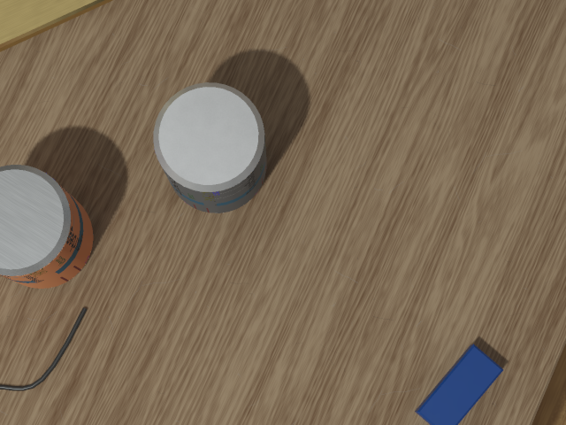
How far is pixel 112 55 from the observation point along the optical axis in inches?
38.31

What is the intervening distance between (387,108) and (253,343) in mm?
202

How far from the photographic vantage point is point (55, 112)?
96.7 centimetres

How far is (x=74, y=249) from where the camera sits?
88.5 centimetres

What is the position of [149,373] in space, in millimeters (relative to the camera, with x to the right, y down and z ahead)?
(-98, 117, 940)

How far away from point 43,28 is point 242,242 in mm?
219

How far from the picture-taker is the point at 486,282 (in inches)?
37.38

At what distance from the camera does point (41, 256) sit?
84.1 centimetres

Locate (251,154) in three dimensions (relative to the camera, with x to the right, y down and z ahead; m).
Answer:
(-0.021, -0.038, 0.851)

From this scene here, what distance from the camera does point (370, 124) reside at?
966 mm

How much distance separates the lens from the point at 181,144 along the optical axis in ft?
2.794

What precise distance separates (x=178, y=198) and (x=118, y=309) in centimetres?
9.2

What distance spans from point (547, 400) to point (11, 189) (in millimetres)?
964

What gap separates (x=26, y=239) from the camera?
0.843 meters

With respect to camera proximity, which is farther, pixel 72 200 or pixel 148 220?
pixel 148 220

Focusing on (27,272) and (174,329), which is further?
(174,329)

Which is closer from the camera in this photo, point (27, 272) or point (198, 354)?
point (27, 272)
